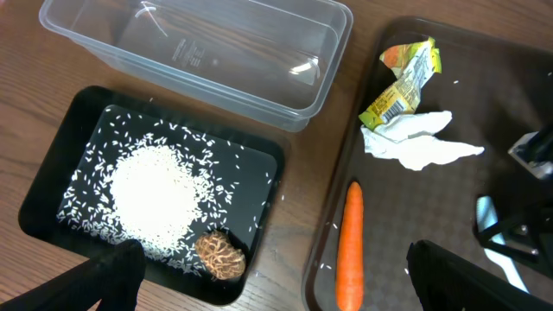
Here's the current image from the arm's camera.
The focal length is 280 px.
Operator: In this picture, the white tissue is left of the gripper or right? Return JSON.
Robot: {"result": "right"}
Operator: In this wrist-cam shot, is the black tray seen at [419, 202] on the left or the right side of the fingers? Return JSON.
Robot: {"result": "right"}
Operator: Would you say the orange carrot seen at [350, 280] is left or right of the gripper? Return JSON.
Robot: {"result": "right"}
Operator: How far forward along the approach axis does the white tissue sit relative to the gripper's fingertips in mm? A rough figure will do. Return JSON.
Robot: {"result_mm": 230}
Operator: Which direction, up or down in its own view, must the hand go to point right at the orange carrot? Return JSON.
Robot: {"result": "down"}
